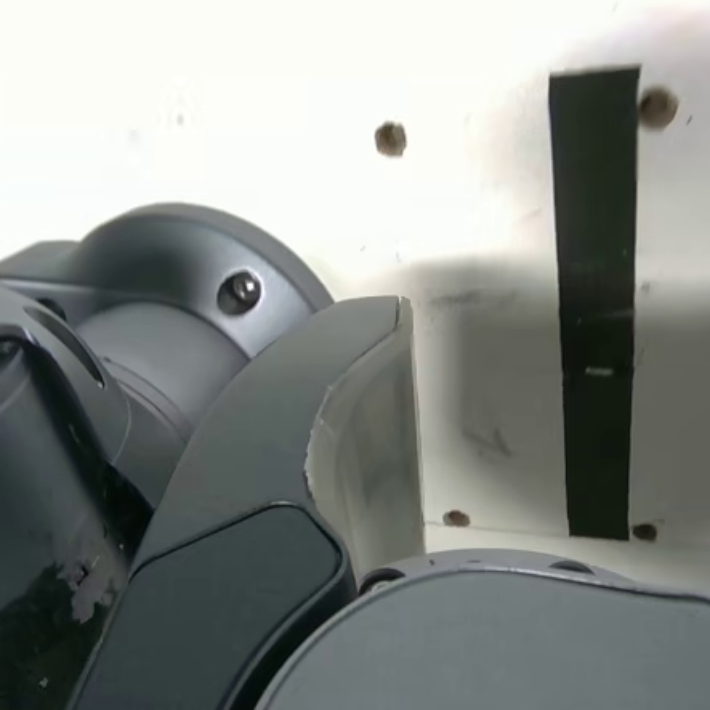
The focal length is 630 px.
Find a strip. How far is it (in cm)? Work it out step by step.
Pixel: (597, 298)
Edge pixels: (560, 302), (633, 302)
Size in pixels = 633 - 560 = 73 px
Physical size ≈ 1.9 cm
Depth = focal length * physical size / size in pixels = 630 * 1.9 / 73 = 16.4 cm
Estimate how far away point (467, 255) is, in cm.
17.3
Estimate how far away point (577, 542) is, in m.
0.220
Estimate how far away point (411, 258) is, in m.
0.178
